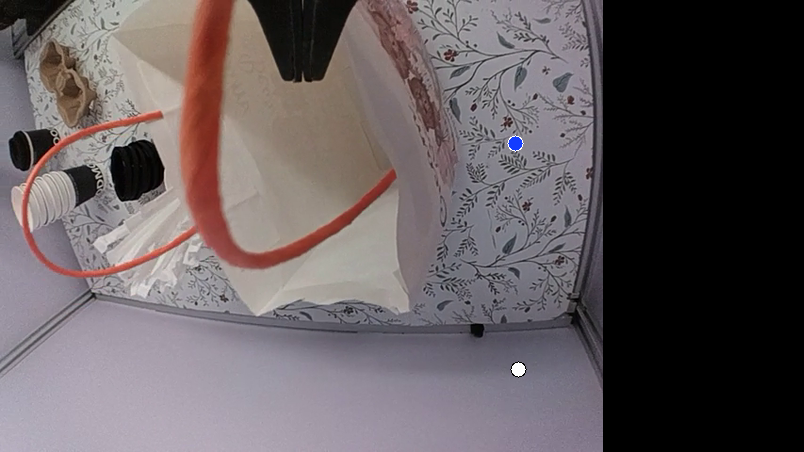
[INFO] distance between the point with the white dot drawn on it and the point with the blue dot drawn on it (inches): 12
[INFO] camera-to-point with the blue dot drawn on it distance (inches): 13
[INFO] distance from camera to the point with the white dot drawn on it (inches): 14
